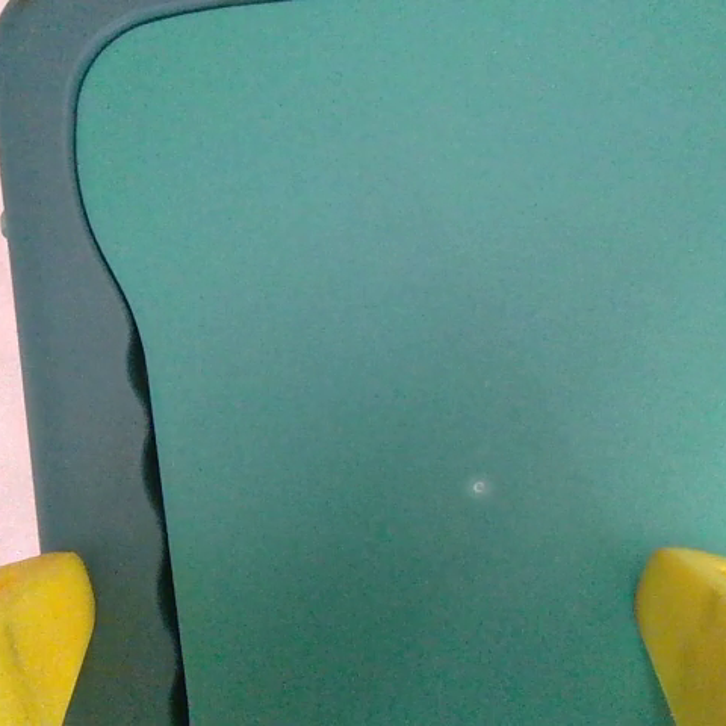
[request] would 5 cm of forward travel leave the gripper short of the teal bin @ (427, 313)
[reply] No.
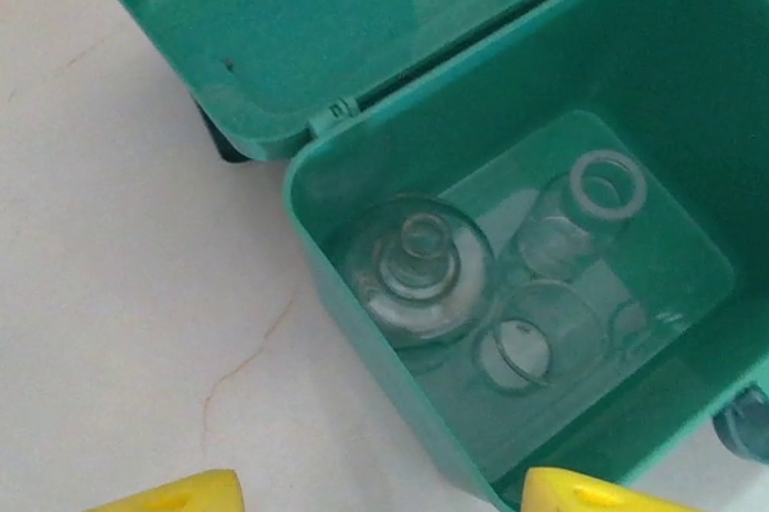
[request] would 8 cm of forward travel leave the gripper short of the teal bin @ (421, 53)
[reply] Yes.
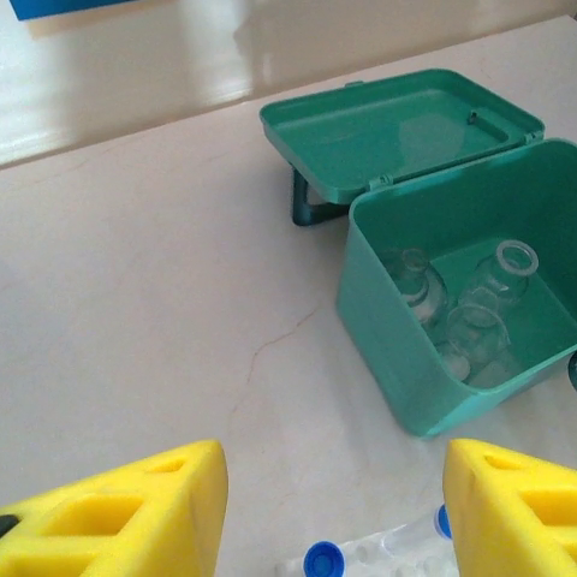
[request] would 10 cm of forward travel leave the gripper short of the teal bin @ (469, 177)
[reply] Yes.
